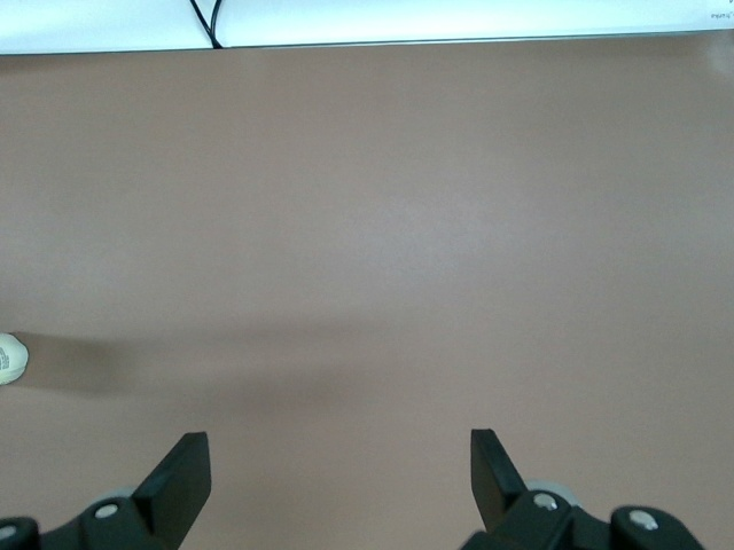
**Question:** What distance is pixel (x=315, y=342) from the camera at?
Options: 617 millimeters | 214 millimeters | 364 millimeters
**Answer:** 617 millimeters

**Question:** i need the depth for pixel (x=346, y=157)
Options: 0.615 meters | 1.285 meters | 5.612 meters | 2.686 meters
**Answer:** 0.615 meters

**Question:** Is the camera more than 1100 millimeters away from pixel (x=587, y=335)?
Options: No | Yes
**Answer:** No

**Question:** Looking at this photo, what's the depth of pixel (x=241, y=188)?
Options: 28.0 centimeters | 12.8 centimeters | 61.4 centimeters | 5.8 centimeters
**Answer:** 61.4 centimeters

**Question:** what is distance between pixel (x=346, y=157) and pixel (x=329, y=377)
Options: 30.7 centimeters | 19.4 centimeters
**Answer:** 30.7 centimeters

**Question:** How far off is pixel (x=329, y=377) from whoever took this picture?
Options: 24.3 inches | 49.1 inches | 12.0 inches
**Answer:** 24.3 inches

